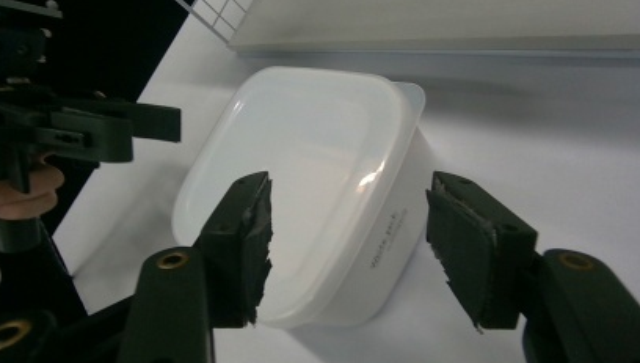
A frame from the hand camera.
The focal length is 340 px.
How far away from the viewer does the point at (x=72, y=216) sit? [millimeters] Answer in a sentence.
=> Looking through the camera, the point at (x=72, y=216) is about 459 mm away.
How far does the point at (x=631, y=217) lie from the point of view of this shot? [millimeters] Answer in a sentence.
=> The range from the camera to the point at (x=631, y=217) is 129 mm.
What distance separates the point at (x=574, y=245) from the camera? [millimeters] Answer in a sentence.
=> The point at (x=574, y=245) lies at roughly 136 mm from the camera.
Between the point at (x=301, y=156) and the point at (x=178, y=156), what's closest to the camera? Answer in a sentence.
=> Of the point at (x=301, y=156) and the point at (x=178, y=156), the lower depth value goes to the point at (x=301, y=156).
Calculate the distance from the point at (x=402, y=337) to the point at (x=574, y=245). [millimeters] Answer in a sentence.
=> Between the point at (x=402, y=337) and the point at (x=574, y=245), the distance is 83 mm.
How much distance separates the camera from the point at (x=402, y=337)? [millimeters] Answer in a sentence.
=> The estimated depth of the point at (x=402, y=337) from the camera is 161 mm.
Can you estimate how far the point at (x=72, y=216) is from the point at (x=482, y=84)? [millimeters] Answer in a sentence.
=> The actual distance between the point at (x=482, y=84) and the point at (x=72, y=216) is close to 514 mm.
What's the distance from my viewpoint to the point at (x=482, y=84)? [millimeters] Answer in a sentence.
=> The distance from the camera to the point at (x=482, y=84) is 186 mm.
